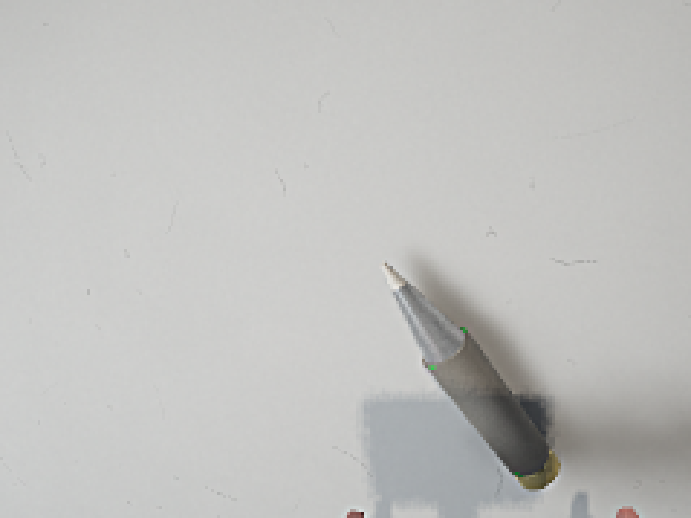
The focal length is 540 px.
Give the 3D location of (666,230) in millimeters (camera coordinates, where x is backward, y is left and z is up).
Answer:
(-122, -82, 10)

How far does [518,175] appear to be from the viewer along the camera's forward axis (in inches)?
4.93

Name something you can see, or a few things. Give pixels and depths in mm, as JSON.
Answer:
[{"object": "marker", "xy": [475, 386], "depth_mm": 136}]

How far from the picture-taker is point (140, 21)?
12.7 centimetres

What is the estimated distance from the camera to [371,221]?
0.138m

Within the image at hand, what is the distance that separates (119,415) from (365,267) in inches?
4.61

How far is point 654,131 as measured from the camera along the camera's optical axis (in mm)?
113

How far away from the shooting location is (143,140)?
14.1cm

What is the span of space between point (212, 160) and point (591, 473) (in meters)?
0.157

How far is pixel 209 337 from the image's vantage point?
0.538 ft

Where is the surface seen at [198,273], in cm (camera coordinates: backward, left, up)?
(-15.5, 4.4, -0.3)

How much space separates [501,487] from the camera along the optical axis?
170mm

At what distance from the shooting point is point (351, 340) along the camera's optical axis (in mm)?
155
